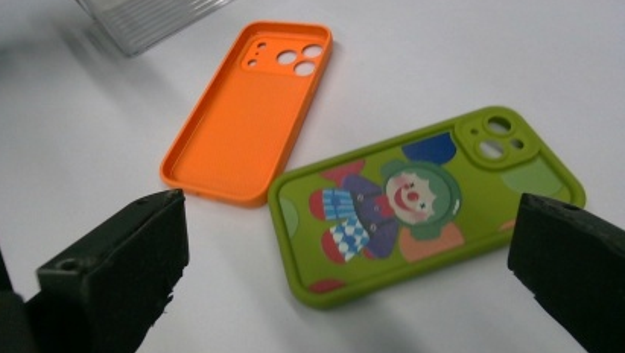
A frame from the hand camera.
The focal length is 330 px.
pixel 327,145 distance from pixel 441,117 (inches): 2.9
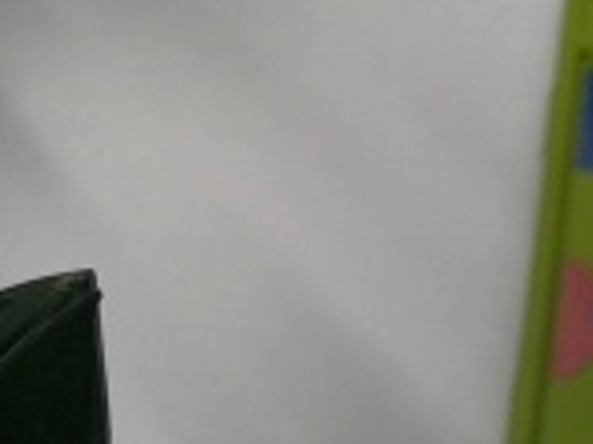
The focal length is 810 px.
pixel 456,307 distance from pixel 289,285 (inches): 1.5
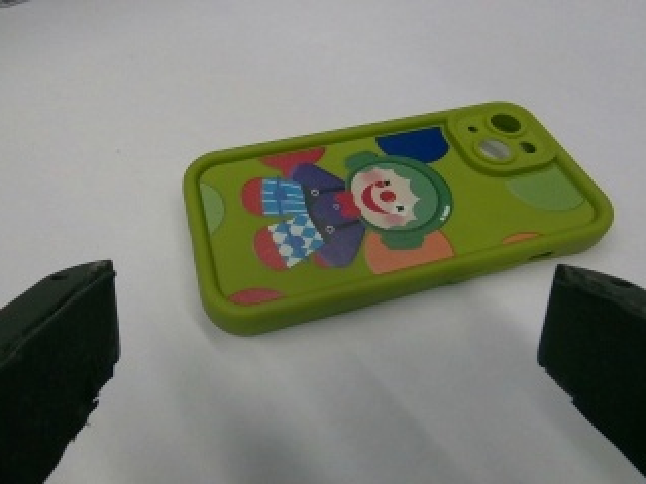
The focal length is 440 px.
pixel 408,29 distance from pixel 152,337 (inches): 8.5
